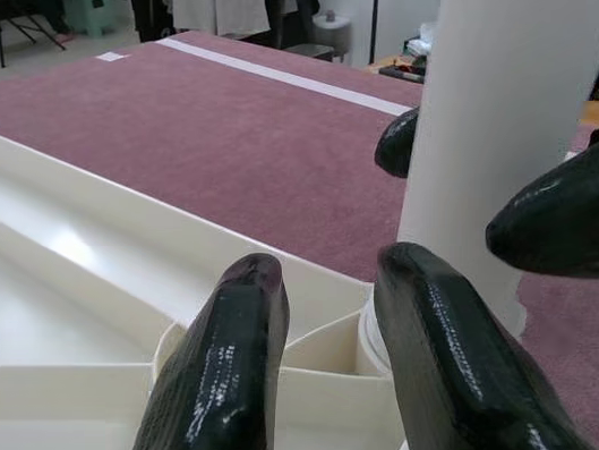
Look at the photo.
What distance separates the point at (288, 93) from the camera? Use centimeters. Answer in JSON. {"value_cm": 46.5}
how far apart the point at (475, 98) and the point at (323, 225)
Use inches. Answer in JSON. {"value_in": 6.6}
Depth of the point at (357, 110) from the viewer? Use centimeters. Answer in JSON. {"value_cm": 42.3}
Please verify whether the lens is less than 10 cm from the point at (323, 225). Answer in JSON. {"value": false}
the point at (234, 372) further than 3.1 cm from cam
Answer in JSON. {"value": true}
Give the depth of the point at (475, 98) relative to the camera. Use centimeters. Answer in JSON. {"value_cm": 12.0}
